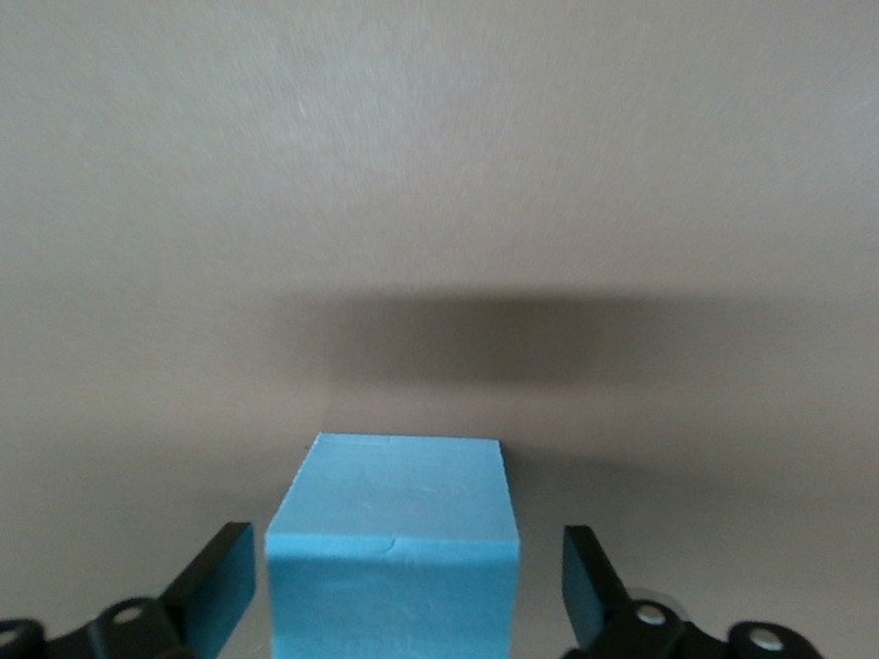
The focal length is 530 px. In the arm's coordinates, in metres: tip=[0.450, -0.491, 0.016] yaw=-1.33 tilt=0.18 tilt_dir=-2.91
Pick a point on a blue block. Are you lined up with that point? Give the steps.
Blue block: at (394, 548)
Going straight down, the gripper lands at: (410, 536)
Gap right in the picture ≈ -0.001 m
Gap up in the picture ≈ 0.024 m, ignoring height (the point only appears below the landing spot because of the viewpoint)
Picture right, in the arm's axes = (cos(yaw), sin(yaw)) = (cos(-1.33), sin(-1.33)) = (0.238, -0.971)
Picture up, in the arm's axes = (-sin(yaw), cos(yaw)) = (0.971, 0.238)
Move = gap right × picture right + gap up × picture up = -0.001 × (0.238, -0.971) + 0.024 × (0.971, 0.238) = (0.023, 0.007) m
Goal = tip + move = (0.450, -0.491) + (0.023, 0.007) = (0.473, -0.484) m
Length of the move = √(0.023² + 0.007²) = 0.024 m
Lined up (within 0.02 m)? 0.024 ≥ 0.02, so no
